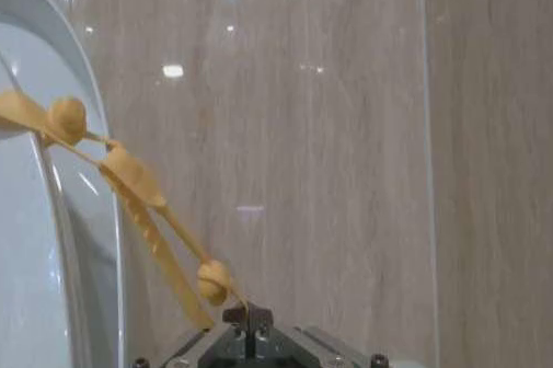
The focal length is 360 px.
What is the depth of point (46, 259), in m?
0.136
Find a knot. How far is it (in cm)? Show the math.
Pixel: (67, 123)
Edges: (46, 121), (85, 121)
Size in the image = 85 - 46 = 39 px
True size: about 1.6 cm
Depth = focal length * true size / size in the image = 360 * 1.6 / 39 = 14.8 cm
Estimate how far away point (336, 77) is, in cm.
43.0
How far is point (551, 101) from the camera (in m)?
0.290
